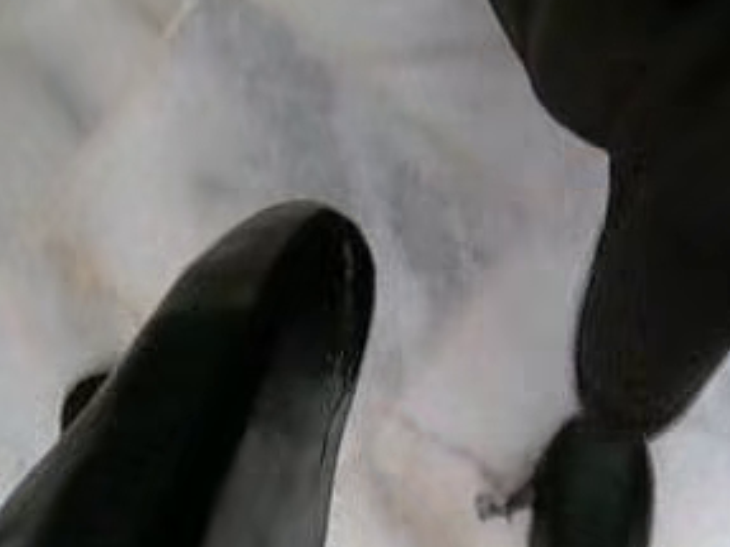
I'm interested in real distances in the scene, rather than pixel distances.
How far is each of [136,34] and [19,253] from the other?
167mm

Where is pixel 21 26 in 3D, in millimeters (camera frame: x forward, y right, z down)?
(720, -232, -168)

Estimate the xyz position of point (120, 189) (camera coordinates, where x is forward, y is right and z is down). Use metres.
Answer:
(0.699, -0.159, -0.056)

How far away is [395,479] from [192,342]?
592mm

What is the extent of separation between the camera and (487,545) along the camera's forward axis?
0.634 meters

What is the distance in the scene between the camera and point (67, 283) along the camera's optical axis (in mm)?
709

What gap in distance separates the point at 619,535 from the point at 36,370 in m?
0.394

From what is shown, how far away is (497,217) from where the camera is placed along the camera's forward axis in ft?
2.074

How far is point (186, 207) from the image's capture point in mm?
687

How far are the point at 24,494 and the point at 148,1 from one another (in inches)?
26.26

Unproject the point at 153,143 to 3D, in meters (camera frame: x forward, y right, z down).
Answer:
(0.693, -0.137, -0.086)

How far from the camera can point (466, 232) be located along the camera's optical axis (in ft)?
2.091

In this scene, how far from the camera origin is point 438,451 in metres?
0.642

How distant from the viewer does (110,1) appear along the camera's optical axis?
70.2 centimetres

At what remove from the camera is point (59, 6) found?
712 millimetres

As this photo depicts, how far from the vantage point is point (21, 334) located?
718mm

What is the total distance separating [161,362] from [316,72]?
1.990ft

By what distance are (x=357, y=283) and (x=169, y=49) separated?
2.040 ft
